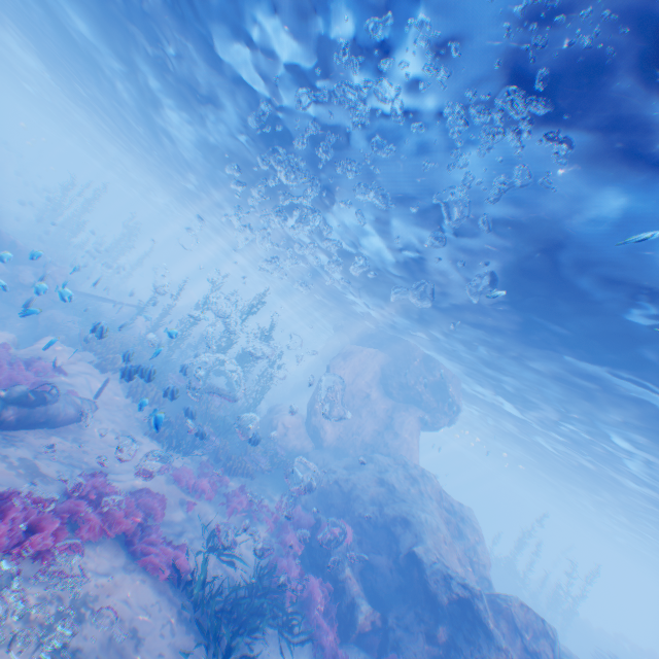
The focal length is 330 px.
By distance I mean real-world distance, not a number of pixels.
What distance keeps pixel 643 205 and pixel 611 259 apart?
1.85 meters

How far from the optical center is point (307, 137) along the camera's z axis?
11805 mm

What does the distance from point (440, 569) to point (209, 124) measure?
68.0ft

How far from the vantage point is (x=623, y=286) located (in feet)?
28.2

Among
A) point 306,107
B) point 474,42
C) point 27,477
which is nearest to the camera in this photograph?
point 474,42

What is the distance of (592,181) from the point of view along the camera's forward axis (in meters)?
6.85

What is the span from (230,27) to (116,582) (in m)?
14.5

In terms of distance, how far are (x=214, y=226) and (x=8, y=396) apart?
31591 millimetres

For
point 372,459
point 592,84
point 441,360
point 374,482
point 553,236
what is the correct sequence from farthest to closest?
point 441,360
point 372,459
point 374,482
point 553,236
point 592,84

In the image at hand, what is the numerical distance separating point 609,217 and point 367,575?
1327 centimetres

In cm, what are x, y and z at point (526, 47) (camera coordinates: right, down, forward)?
(338, -483, 565)

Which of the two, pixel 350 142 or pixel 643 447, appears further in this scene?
pixel 643 447

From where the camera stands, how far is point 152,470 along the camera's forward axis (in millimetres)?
11906

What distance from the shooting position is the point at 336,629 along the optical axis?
10211 millimetres

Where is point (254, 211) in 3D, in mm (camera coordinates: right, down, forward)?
(-5211, -8230, 23000)

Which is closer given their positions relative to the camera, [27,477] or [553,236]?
[27,477]

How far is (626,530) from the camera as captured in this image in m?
35.4

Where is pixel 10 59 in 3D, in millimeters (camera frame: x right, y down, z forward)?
(-29605, -25109, 30609)

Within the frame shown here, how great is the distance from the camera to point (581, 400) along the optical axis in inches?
620

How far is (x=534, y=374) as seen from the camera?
1658 cm

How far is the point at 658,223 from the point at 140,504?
14.4 m

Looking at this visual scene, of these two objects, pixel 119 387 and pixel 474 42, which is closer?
pixel 474 42

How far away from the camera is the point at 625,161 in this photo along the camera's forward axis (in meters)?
6.15
